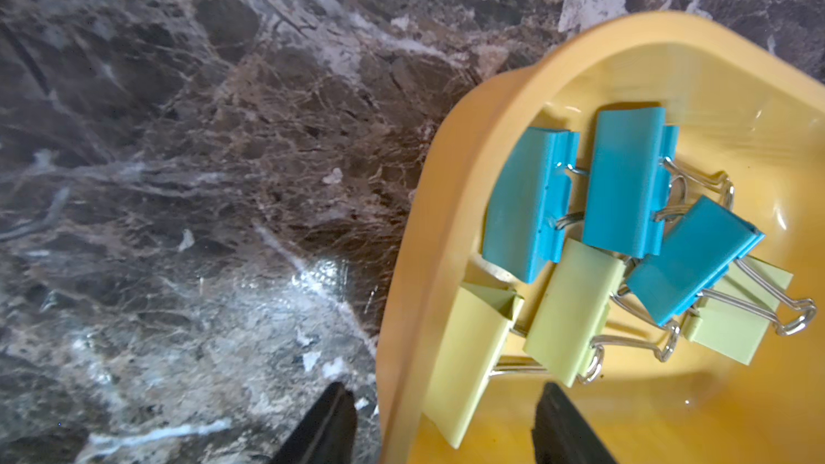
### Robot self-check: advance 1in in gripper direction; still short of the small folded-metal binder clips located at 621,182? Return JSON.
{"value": true}

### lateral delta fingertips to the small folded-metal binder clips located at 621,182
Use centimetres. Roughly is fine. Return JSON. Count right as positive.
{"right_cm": 6}

